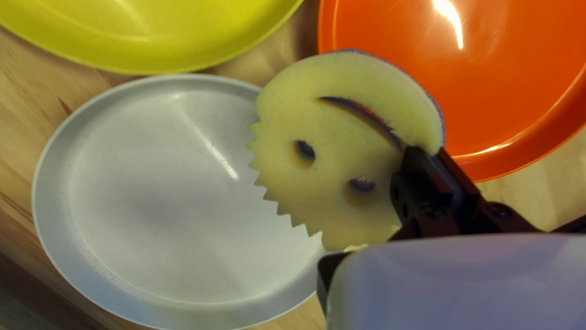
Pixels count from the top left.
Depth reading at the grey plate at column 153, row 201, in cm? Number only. 27.3
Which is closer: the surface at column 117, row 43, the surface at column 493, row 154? surface at column 117, row 43
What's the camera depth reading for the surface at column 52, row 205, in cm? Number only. 25.3
